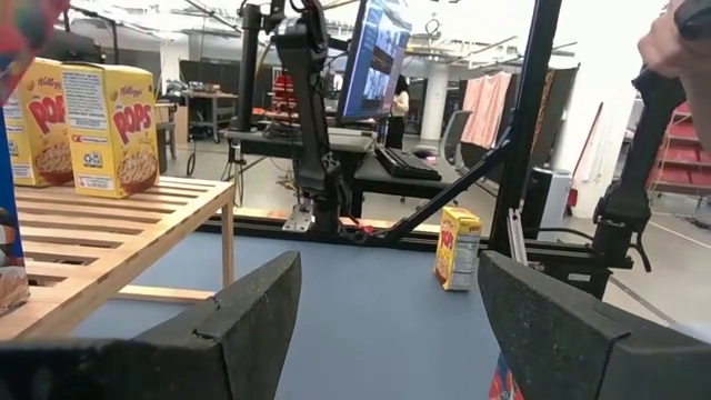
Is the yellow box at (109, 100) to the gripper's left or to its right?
The answer is left.
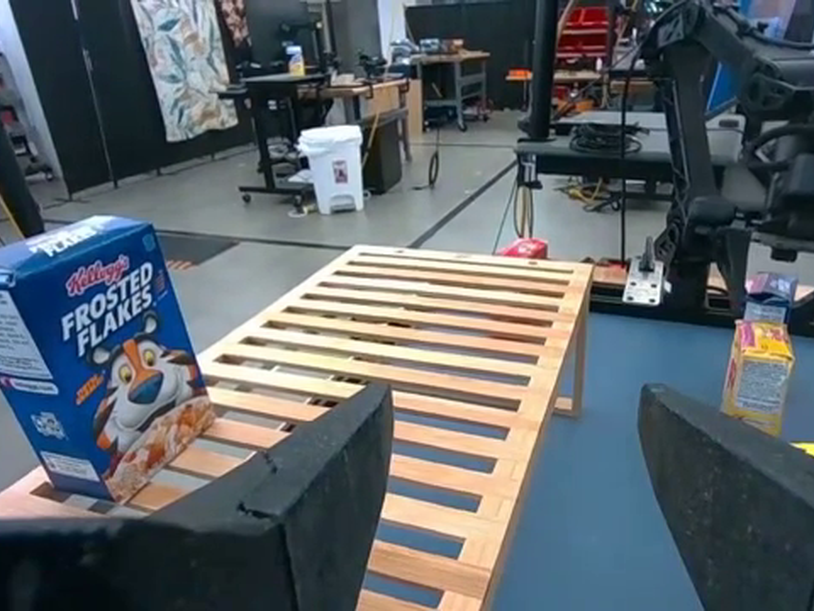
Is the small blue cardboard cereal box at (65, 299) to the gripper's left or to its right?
The answer is left.
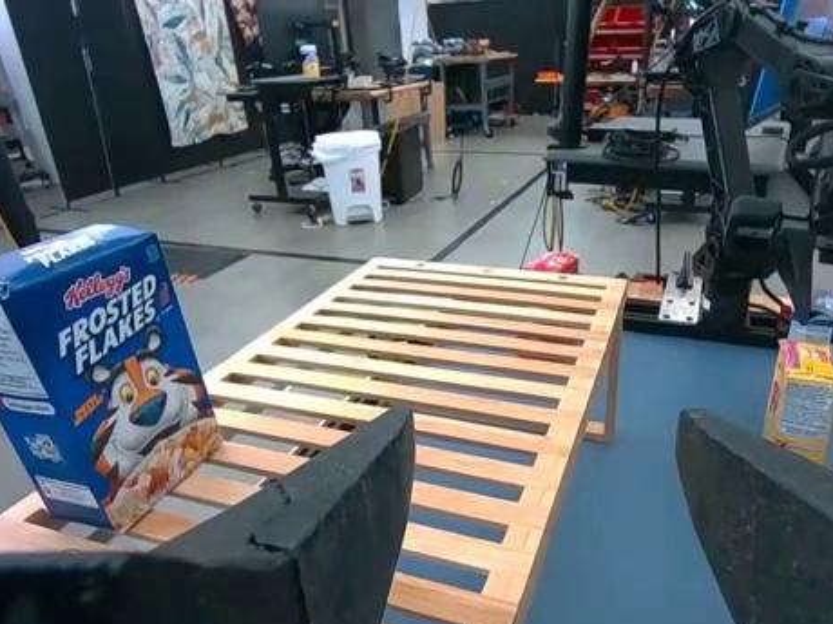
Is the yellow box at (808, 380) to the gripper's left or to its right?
The answer is right.
